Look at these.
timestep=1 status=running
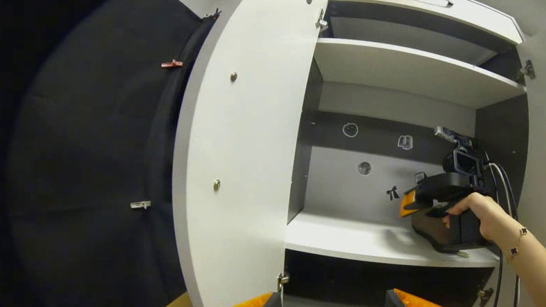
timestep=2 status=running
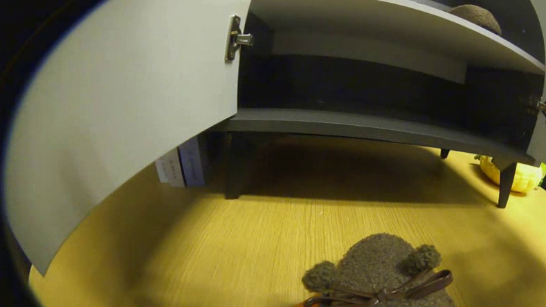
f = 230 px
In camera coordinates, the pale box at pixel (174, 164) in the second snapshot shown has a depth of 0.330m.
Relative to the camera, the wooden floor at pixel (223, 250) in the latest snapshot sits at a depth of 0.204m.
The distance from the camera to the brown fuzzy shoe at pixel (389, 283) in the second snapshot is 0.087m.
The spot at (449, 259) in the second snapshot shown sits 0.154m from the camera.
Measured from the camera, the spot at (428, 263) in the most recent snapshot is 0.085m away.
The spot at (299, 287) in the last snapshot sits 0.155m from the camera.
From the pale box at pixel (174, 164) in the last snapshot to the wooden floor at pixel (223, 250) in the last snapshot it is 0.189m.
